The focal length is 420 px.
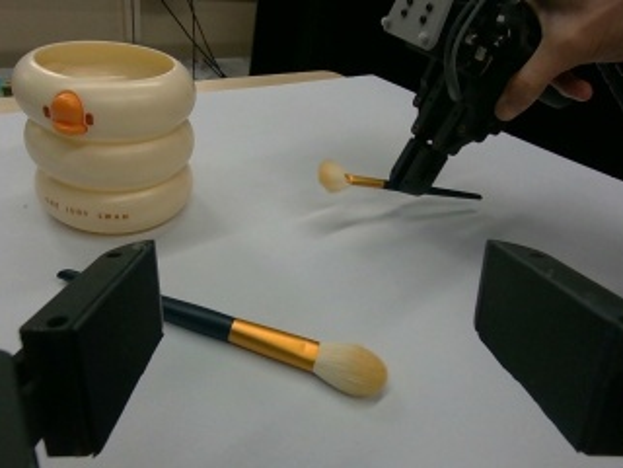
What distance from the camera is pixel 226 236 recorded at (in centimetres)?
29.0

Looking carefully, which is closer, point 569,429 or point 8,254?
point 569,429

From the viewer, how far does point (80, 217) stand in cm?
24.8

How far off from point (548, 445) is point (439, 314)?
0.086m

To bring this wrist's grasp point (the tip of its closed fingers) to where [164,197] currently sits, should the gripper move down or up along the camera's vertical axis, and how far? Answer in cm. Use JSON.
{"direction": "up", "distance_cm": 3.1}

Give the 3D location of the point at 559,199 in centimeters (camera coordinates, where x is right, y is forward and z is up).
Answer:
(25.2, 44.4, 3.5)

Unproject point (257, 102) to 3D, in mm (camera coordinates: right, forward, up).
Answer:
(-67, 518, 162)

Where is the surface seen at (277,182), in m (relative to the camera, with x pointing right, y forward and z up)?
(-0.030, 0.366, 0.045)

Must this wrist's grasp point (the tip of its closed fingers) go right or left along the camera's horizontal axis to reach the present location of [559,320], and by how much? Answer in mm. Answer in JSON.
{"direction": "right", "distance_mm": 43}

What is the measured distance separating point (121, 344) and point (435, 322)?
0.219m

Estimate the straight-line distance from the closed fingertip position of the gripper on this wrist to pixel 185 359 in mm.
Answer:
123

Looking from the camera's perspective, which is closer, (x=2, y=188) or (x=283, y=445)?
(x=283, y=445)

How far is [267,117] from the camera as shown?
48.0 cm

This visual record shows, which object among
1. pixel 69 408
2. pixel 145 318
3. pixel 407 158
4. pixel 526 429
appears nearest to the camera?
pixel 69 408

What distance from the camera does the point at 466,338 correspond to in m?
0.258

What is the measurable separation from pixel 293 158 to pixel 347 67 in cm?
114.8

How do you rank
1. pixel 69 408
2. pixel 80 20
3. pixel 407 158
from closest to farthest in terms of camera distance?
1. pixel 69 408
2. pixel 407 158
3. pixel 80 20

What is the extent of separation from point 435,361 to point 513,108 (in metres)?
0.166

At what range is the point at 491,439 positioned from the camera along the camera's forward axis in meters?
0.205

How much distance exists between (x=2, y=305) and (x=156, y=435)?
0.360 ft

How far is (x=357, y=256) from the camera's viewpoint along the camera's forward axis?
30.2 centimetres

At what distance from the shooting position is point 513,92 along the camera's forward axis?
26.9cm

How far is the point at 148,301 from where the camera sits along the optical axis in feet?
0.295

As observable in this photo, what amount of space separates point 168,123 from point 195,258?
84mm

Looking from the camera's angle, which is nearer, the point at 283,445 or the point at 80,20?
the point at 283,445

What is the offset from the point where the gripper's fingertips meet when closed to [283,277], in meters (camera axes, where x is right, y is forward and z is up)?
(-0.021, 0.153, -0.020)

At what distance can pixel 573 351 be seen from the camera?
0.077 meters
